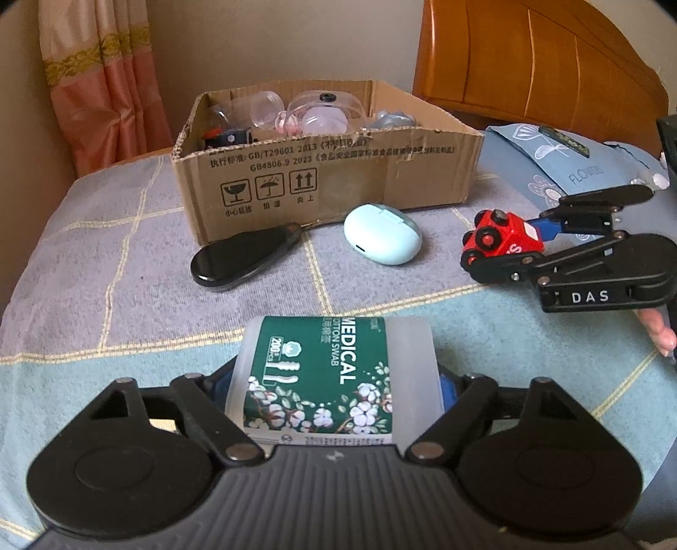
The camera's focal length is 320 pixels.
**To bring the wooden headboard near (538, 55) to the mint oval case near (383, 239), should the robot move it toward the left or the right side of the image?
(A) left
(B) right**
(A)

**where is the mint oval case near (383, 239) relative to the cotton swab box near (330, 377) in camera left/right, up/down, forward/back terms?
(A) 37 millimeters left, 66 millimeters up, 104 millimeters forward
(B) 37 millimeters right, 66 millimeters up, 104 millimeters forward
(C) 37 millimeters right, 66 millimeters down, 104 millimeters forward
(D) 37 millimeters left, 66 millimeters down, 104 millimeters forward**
(B)

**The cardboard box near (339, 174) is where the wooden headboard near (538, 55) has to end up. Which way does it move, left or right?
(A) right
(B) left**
(B)

